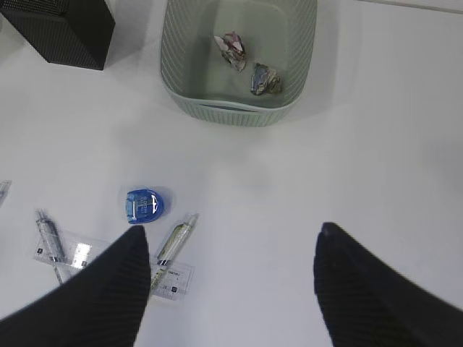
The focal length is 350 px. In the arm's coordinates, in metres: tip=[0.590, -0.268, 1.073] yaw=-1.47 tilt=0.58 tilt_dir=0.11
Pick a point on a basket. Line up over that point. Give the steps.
Basket: pixel (275, 29)
Where the gripper would land: (227, 221)
Gap right in the picture ≈ 0.066 m
Gap up in the picture ≈ 0.247 m
Picture right, in the arm's axes = (cos(yaw), sin(yaw)) = (cos(-1.47), sin(-1.47)) = (0.101, -0.995)
Picture up, in the arm's axes = (-sin(yaw), cos(yaw)) = (0.995, 0.101)
Move = gap right × picture right + gap up × picture up = 0.066 × (0.101, -0.995) + 0.247 × (0.995, 0.101) = (0.252, -0.041) m
Target = tip + move = (0.590, -0.268) + (0.252, -0.041) = (0.842, -0.309) m
Length of the move = √(0.252² + (-0.041)²) = 0.255 m
Lined up already (within 0.02 m)? 0.255 ≥ 0.02, so no
